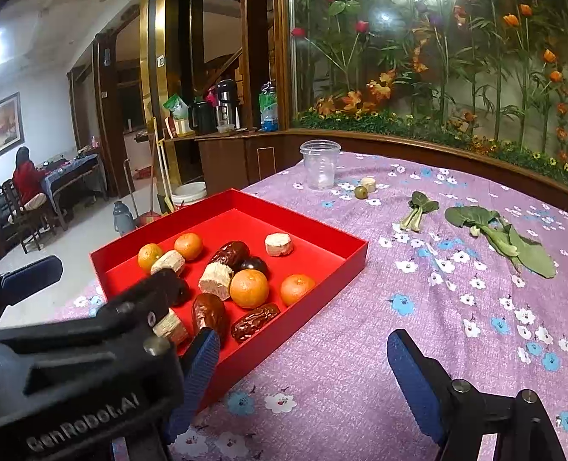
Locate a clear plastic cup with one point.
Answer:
[320,165]

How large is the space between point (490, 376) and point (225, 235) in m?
0.33

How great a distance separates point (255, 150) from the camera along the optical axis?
1534 millimetres

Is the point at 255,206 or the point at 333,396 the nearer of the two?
the point at 333,396

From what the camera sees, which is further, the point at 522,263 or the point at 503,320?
the point at 522,263

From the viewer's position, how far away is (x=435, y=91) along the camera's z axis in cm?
103.4

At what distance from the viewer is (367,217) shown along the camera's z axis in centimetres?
38.2

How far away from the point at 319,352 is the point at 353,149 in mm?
1316

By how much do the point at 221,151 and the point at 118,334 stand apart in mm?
1668

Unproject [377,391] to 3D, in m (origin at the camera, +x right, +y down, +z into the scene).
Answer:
(0.064, 0.110, 0.147)

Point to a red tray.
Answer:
(332, 265)

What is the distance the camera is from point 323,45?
120.1 cm

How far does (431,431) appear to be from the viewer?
0.176 ft

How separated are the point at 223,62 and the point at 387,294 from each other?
2199mm

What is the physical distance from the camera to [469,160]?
3.332ft

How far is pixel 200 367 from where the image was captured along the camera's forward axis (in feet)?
0.28

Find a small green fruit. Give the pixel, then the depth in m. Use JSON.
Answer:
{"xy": [361, 192], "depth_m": 0.437}

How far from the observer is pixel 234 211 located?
0.40 meters

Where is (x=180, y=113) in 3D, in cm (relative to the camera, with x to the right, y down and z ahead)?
(-76.5, -87.8, 168.8)
